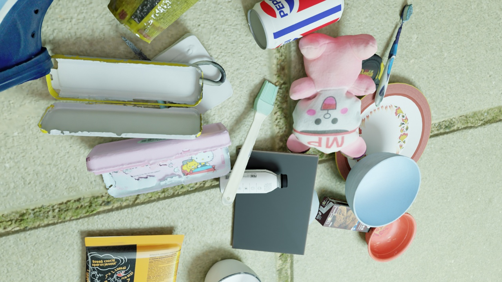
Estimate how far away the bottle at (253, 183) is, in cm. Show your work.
Edge pixels: (219, 181), (287, 180)
Actual span across the view ≈ 11.8 cm
Span in pixels = √((287 − 219)² + (181 − 180)²) = 68 px
Focal length ≈ 360 px
Distance from the camera = focal length × actual span ÷ span in pixels = 360 × 11.8 ÷ 68 = 62.5 cm
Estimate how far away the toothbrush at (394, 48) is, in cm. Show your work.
Edge pixels: (409, 4), (375, 105)
Actual span across the view ≈ 19.3 cm
Span in pixels = √((409 − 375)² + (105 − 4)²) = 107 px
Distance from the camera = focal length × actual span ÷ span in pixels = 360 × 19.3 ÷ 107 = 64.9 cm
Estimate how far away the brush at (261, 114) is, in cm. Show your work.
Edge pixels: (271, 83), (227, 205)
Actual span across the view ≈ 21.4 cm
Span in pixels = √((271 − 227)² + (205 − 83)²) = 130 px
Distance from the camera = focal length × actual span ÷ span in pixels = 360 × 21.4 ÷ 130 = 59.3 cm
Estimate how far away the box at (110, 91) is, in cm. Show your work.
Edge pixels: (49, 91), (202, 99)
Actual span across the view ≈ 20.3 cm
Span in pixels = √((202 − 49)² + (99 − 91)²) = 153 px
Distance from the camera = focal length × actual span ÷ span in pixels = 360 × 20.3 ÷ 153 = 47.8 cm
